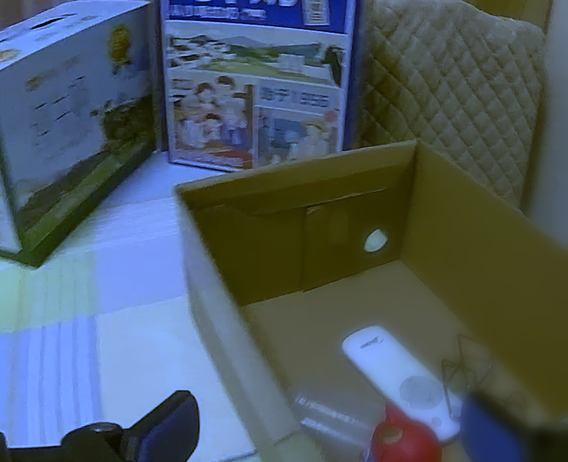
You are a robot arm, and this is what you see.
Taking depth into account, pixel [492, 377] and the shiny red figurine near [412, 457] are 15.6 cm apart.
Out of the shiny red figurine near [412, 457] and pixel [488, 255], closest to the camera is the shiny red figurine near [412, 457].
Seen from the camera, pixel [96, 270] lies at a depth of 49.9 cm.
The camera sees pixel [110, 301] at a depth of 46.5 cm.
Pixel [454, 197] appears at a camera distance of 42.1 cm.
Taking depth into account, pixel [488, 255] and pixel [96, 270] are 35.2 cm apart.
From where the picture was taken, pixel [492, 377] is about 39.4 cm away.
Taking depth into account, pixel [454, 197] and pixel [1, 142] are 38.4 cm apart.
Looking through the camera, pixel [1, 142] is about 42.1 cm away.
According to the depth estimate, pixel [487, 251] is 39.7 cm from the camera.
